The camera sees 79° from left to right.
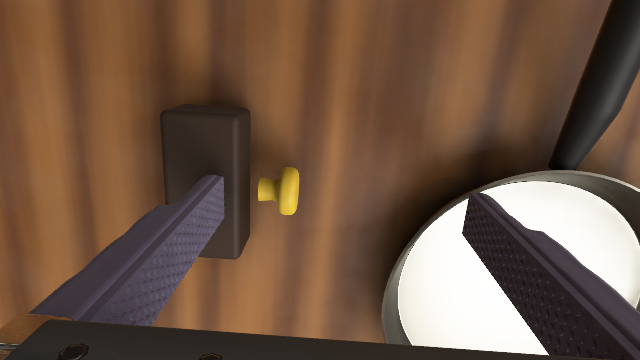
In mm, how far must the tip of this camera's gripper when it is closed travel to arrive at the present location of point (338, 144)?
50

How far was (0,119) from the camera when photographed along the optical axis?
24.6cm

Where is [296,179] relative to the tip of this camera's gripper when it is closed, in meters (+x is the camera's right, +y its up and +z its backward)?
(-0.026, 0.014, -0.011)

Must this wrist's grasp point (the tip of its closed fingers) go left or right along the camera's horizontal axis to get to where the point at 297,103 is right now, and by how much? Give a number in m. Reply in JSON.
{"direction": "left", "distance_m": 0.027}

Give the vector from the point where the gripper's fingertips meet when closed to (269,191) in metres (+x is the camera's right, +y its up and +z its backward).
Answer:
(-0.042, 0.007, -0.015)

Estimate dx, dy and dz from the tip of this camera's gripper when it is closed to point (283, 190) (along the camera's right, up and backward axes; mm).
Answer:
(-33, 8, -6)

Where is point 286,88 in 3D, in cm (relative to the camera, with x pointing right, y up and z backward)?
(-2.0, 5.5, -23.3)

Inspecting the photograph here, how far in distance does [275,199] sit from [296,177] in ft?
0.059

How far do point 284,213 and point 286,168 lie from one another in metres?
0.026

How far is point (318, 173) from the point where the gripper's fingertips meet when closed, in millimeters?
47

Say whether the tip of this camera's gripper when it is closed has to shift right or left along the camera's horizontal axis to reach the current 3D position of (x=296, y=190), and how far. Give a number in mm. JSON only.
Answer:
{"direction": "left", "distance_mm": 26}

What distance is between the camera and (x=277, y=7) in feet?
0.721

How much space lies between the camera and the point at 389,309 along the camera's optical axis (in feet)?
0.832

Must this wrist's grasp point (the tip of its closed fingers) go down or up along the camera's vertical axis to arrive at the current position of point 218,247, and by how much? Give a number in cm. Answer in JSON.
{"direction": "down", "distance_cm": 2.7}

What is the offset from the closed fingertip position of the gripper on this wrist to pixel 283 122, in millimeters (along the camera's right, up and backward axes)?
(-36, 49, -32)

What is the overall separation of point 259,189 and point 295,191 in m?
0.021

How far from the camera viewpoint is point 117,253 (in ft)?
0.399

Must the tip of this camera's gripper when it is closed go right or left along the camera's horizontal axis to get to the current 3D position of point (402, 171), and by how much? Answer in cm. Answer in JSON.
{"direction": "right", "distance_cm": 3.9}

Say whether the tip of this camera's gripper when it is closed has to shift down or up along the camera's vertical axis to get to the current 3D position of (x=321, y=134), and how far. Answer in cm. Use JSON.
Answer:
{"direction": "up", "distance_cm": 4.2}

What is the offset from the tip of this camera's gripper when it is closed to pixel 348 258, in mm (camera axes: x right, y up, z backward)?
(7, -41, -59)
